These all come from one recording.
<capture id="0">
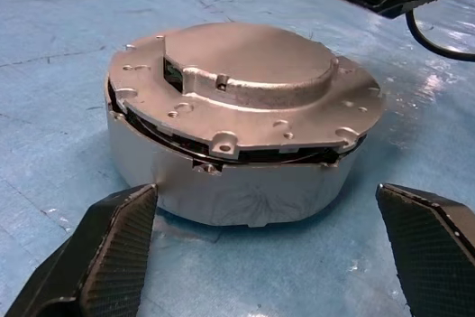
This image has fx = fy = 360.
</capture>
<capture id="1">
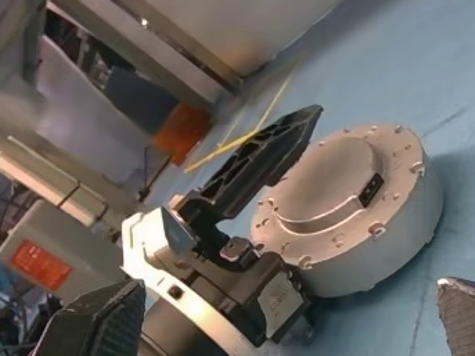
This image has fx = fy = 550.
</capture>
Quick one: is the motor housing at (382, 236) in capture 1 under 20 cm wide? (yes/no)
yes
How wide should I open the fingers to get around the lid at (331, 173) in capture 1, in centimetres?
8.3 cm or so.
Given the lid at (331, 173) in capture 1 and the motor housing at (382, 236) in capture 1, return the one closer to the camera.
The motor housing is in front.
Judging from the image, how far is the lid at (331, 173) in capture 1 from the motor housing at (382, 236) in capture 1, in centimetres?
5.0 cm or so.
